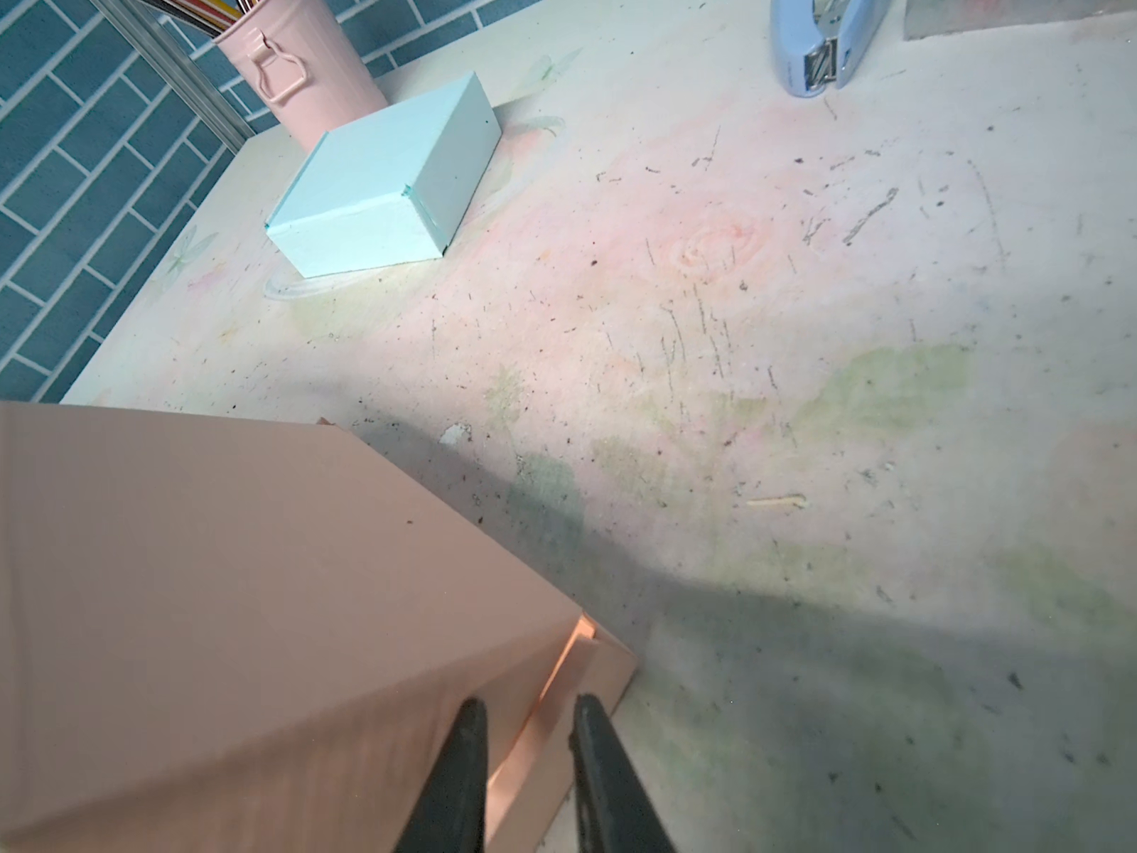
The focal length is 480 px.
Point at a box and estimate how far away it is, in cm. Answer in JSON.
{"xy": [371, 208], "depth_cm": 29.5}
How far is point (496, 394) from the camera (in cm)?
23.0
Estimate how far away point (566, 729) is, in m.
0.12
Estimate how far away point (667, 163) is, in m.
0.25
